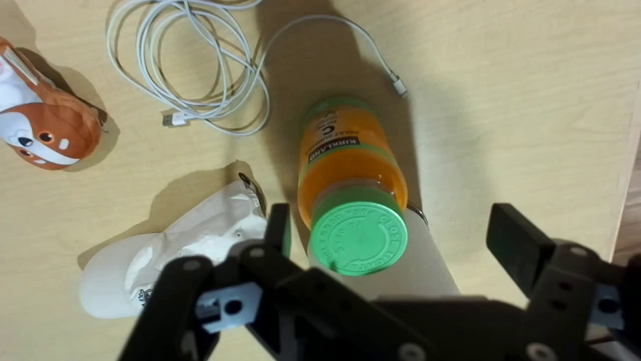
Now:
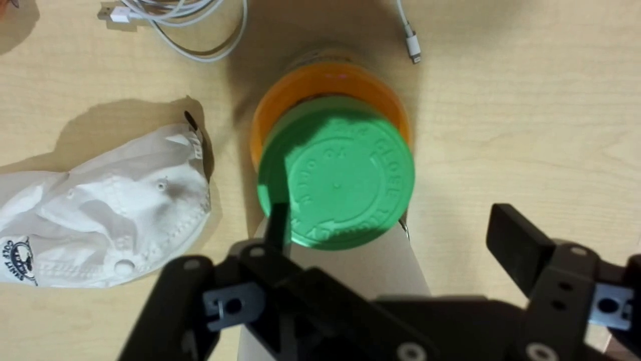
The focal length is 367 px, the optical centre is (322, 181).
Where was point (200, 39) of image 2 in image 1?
[238, 120]
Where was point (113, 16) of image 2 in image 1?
[174, 122]
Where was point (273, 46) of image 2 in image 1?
[292, 111]
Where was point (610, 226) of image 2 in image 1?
[591, 179]
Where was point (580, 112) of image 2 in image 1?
[545, 102]
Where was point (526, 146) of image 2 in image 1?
[507, 136]
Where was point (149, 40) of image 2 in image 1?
[200, 128]
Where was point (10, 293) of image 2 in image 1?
hidden
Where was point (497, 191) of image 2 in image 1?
[492, 173]
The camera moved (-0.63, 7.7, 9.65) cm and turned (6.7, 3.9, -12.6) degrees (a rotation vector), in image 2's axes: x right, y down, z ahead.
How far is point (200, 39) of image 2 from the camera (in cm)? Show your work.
In image 1: (238, 120)
Lens distortion: small
Corrected for the turn = (238, 120) rotated by (-6.7, -3.9, 12.6) degrees = (224, 143)
Parallax in y = 143 - 39 = 104 px
Pixels from centre = 143 - 181 = -38 px
Depth = (focal length * move down - pixels from centre * move ahead) / parallax = (367 * 7.7 - (-38) * 9.65) / 104 = (2825.9 - (-366.7)) / 104 = 3192.6 / 104 = 30.7 cm
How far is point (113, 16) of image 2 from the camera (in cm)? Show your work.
In image 1: (174, 122)
Lens distortion: small
Corrected for the turn = (174, 122) rotated by (-6.7, -3.9, 12.6) degrees = (159, 130)
Parallax in y = 130 - 16 = 114 px
Pixels from centre = 130 - 181 = -51 px
Depth = (focal length * move down - pixels from centre * move ahead) / parallax = (367 * 7.7 - (-51) * 9.65) / 114 = (2825.9 - (-492.15)) / 114 = 3318.05 / 114 = 29.1 cm
